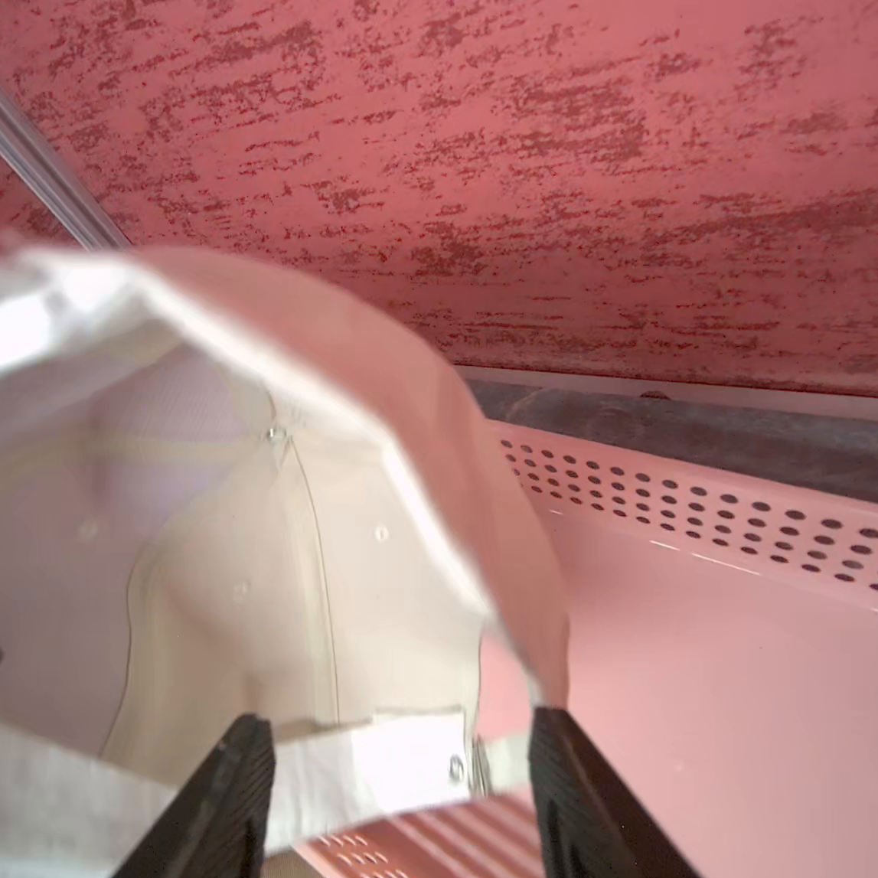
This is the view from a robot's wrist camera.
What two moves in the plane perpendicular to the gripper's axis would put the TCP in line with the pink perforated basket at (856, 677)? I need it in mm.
right: 240 millimeters / down: 133 millimeters
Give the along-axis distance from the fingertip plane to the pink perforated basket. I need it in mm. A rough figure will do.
131 millimeters
